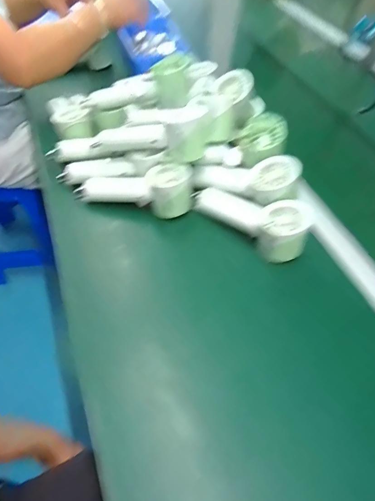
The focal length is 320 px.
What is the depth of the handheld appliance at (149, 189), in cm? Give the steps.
Edge pixels: (75, 191), (193, 191)
Real span ≈ 19.0 cm
Apparent span = 193 - 75 = 118 px
Depth = focal length × real span / apparent span = 320 × 19.0 / 118 = 51.5 cm
